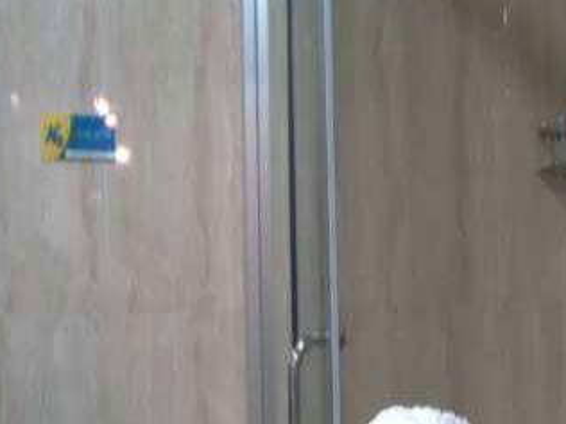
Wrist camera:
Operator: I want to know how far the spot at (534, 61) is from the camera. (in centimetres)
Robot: It's about 126.8 centimetres away.
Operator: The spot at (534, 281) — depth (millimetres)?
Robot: Somewhere near 1219 millimetres.
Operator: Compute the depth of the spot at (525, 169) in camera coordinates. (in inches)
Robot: 49.0 inches or so.
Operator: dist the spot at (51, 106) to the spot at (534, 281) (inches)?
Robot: Approximately 38.9 inches.
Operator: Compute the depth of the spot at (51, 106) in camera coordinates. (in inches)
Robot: Looks like 44.2 inches.
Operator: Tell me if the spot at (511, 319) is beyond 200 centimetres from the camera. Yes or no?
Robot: No
